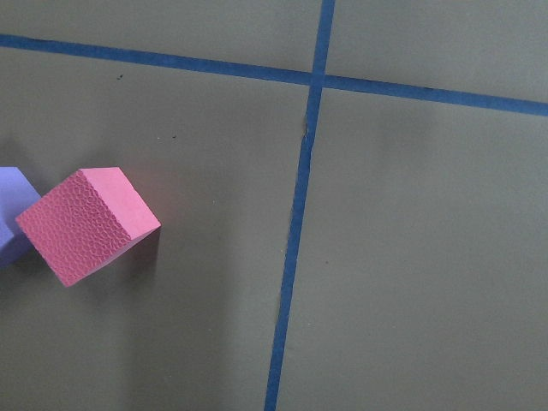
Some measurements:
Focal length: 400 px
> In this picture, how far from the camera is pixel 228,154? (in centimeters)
32.4cm.
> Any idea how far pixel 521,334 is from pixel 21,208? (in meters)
0.415m.
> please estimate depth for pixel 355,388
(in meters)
0.340m.
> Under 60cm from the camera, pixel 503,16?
Yes.
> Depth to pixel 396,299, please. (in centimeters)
33.1cm.
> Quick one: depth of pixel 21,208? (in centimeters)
30.4cm.
